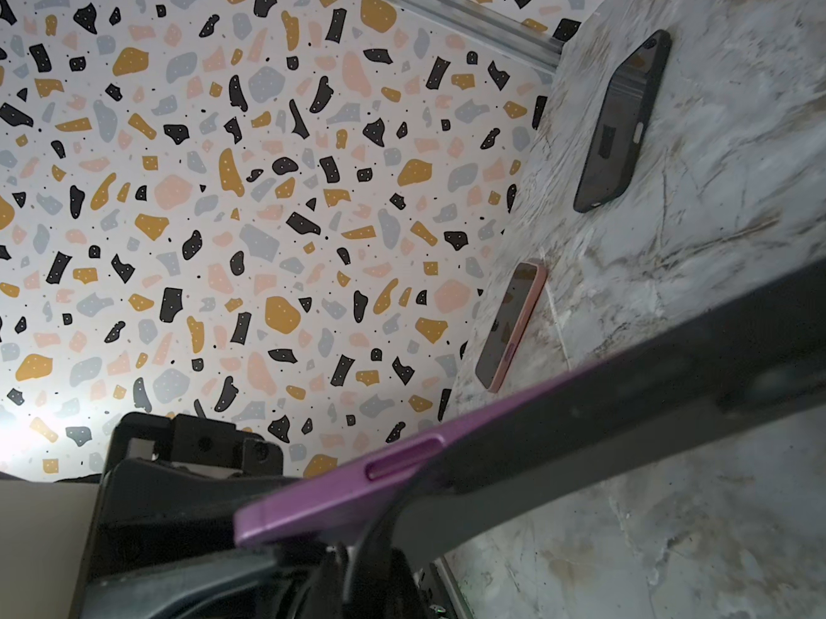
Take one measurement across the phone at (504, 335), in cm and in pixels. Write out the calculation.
True size ≈ 14.6 cm
Endpoints: (484, 385), (535, 263)
Size in the image = √((535 − 484)² + (385 − 263)²) = 132 px
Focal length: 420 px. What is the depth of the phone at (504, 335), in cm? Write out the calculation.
Distance = focal length × true size ÷ size in the image = 420 × 14.6 ÷ 132 = 46.5 cm
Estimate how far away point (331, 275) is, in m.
0.727
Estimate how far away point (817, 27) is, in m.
0.244
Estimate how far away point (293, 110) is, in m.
0.720
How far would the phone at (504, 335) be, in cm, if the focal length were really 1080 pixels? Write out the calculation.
Distance = focal length × true size ÷ size in the image = 1080 × 14.6 ÷ 132 = 119.5 cm
